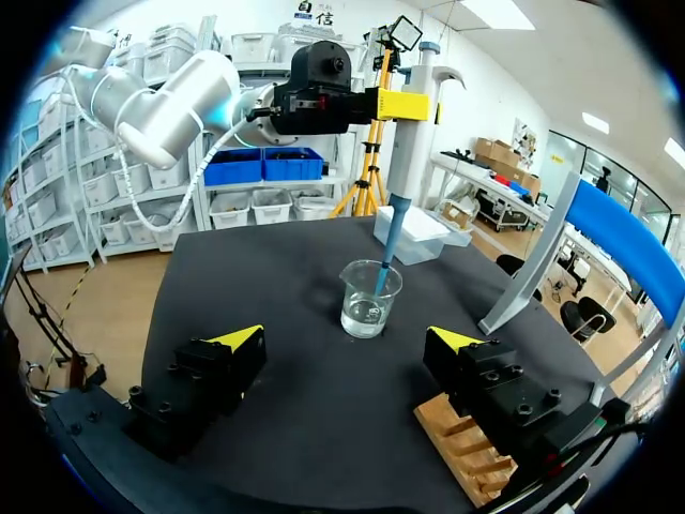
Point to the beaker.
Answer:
(370, 299)

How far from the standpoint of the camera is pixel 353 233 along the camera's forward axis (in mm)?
492

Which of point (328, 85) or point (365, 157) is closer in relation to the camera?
point (328, 85)

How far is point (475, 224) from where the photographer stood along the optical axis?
2.774 metres

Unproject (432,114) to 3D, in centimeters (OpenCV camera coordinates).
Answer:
(6.9, -11.0, 14.9)

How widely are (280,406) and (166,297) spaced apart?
0.244 m

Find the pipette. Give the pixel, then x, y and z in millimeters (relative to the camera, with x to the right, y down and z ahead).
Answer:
(406,159), at (49, -76, 175)

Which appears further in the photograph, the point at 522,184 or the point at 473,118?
the point at 473,118

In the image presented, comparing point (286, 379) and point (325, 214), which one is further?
point (325, 214)

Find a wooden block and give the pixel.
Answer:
[458,437]

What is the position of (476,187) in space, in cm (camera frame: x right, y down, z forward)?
(185.6, -88.7, 276.9)

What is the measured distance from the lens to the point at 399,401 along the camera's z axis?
20.1 centimetres

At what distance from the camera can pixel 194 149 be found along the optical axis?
1136 millimetres

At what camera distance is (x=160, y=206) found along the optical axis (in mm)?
1405

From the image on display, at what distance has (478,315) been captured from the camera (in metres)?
0.320

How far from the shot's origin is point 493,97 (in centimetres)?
231.6

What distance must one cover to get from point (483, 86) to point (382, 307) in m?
3.635

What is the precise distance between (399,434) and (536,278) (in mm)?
349

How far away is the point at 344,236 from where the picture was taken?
0.480 metres

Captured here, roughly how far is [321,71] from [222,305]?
31.9cm
